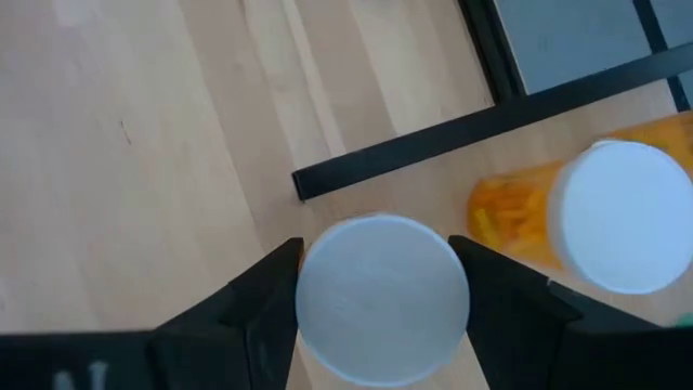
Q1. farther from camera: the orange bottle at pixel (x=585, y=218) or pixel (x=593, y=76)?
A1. pixel (x=593, y=76)

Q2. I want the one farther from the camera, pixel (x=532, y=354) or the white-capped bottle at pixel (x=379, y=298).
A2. white-capped bottle at pixel (x=379, y=298)

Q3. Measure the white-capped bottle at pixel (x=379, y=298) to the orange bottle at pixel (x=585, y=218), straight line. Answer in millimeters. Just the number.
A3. 63

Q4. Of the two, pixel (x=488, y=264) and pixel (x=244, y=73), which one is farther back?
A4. pixel (x=244, y=73)

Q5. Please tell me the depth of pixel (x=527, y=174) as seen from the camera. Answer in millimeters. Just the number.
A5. 133

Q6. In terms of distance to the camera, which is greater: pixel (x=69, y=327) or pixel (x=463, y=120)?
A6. pixel (x=69, y=327)

